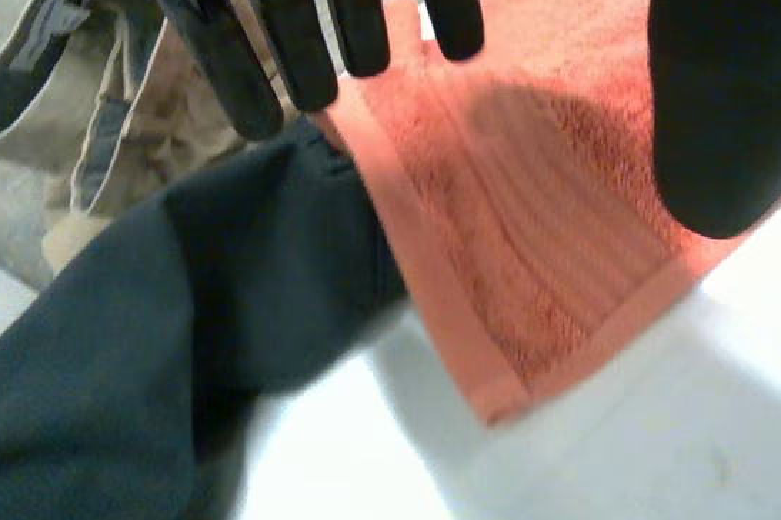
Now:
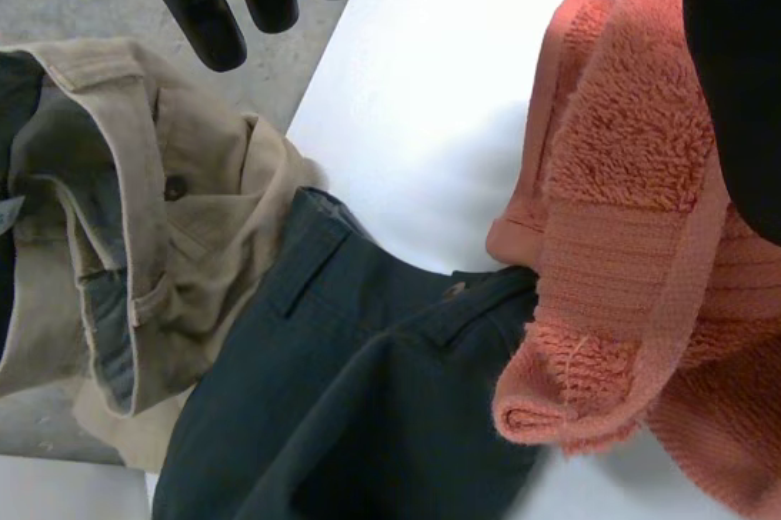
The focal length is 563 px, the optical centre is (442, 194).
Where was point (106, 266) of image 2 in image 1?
[126, 95]
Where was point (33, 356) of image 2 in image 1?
[36, 136]
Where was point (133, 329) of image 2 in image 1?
[121, 138]
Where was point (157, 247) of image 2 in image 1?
[172, 92]
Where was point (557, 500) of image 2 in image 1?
[375, 350]
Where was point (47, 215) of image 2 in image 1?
[99, 39]
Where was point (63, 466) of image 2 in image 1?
[12, 283]
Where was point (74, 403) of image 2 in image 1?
[47, 233]
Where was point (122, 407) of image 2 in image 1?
[83, 208]
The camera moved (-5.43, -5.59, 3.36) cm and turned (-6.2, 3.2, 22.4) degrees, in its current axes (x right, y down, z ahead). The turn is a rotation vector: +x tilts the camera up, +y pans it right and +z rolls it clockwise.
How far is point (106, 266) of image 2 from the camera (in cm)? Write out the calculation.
Same point in image 1: (126, 95)
Lens distortion: small
Corrected for the turn = (126, 95) rotated by (6.2, -3.2, -22.4) degrees = (53, 170)
Shift in y = 170 - 266 = -96 px
Pixels from centre = 170 - 194 = -24 px
Depth = (focal length * move down - pixels from centre * move ahead) / shift = (563 * (-5.59) - (-24) * 3.36) / (-96) = (-3147.17 - (-80.64)) / (-96) = -3066.53 / (-96) = 31.9 cm
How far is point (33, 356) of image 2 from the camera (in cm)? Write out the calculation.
Same point in image 1: (36, 136)
Lens distortion: small
Corrected for the turn = (36, 136) rotated by (6.2, -3.2, -22.4) degrees = (-17, 245)
Shift in y = 245 - 356 = -111 px
Pixels from centre = 245 - 194 = 51 px
Depth = (focal length * move down - pixels from centre * move ahead) / shift = (563 * (-5.59) - 51 * 3.36) / (-111) = (-3147.17 - 171.36) / (-111) = -3318.53 / (-111) = 29.9 cm
